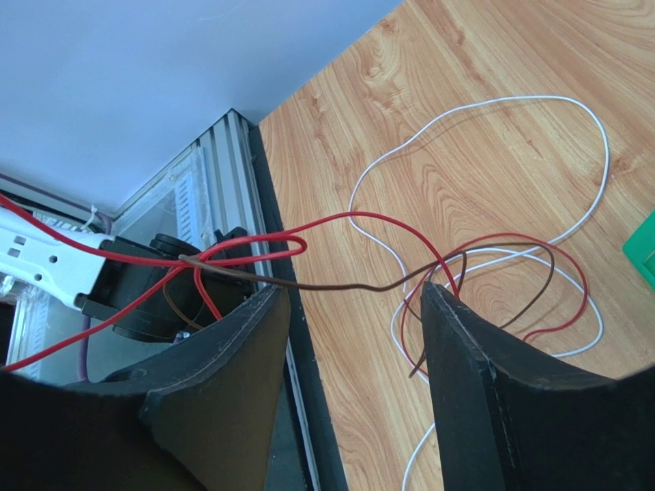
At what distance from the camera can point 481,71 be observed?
398 millimetres

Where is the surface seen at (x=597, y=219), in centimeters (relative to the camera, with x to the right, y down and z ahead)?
(18.8, -1.8, 29.4)

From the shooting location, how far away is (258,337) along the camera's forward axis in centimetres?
10.8

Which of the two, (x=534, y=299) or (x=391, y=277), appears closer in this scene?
(x=534, y=299)

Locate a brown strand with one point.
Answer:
(340, 287)

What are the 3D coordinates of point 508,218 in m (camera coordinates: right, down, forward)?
(0.141, -0.021, 0.334)

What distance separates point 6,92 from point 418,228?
524mm

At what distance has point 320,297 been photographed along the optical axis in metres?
0.423

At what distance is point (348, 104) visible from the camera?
49.4 cm

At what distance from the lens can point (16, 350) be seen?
80.8cm

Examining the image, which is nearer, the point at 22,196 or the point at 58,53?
the point at 58,53

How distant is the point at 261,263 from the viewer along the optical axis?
485mm

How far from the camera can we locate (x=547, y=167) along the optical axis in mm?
329

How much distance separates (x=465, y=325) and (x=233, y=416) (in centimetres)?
5.4

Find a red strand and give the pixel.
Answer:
(364, 214)

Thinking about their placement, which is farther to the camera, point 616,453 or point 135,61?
point 135,61

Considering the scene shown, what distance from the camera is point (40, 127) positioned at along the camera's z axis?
1.961 ft

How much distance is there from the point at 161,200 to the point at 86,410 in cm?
66.8

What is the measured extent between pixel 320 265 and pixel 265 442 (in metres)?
0.324
